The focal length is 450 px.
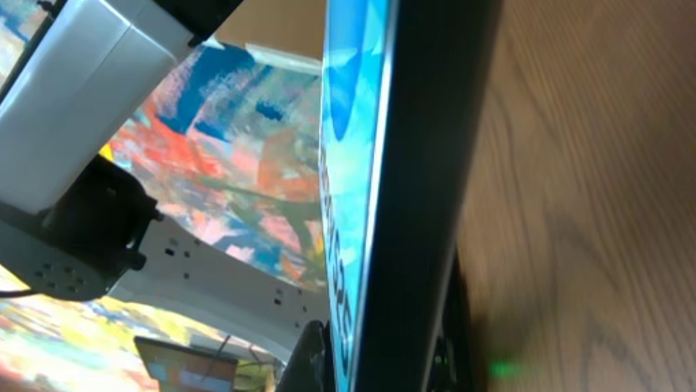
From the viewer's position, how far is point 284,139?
3.368 feet

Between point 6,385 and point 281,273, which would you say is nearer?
point 281,273

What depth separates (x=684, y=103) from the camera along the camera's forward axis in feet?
0.93

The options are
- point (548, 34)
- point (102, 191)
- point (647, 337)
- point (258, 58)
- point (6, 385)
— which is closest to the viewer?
point (647, 337)

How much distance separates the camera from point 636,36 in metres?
0.33

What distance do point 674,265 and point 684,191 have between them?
4.5 centimetres

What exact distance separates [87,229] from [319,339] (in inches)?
11.41

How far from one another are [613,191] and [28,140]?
15.15 inches

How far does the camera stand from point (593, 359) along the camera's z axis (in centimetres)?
31.6

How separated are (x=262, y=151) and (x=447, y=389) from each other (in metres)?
0.74

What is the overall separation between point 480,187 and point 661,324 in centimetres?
27.4

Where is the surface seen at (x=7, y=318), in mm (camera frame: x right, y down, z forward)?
(-1505, 543, 1903)

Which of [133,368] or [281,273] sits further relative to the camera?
[133,368]

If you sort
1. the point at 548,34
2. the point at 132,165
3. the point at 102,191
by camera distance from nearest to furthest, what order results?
the point at 102,191 < the point at 548,34 < the point at 132,165

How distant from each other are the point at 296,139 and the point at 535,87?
65.0cm

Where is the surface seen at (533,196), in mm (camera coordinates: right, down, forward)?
(174, 0, 422)

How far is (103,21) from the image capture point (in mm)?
205

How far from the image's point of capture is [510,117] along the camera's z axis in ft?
1.61

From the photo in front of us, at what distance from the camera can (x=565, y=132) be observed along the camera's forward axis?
394 millimetres

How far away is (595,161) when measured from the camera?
1.149 feet

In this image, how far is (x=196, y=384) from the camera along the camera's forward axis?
2003 mm

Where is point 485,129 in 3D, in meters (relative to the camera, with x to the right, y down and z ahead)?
(0.166, -0.081, 0.542)

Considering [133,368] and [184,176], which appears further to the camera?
[133,368]
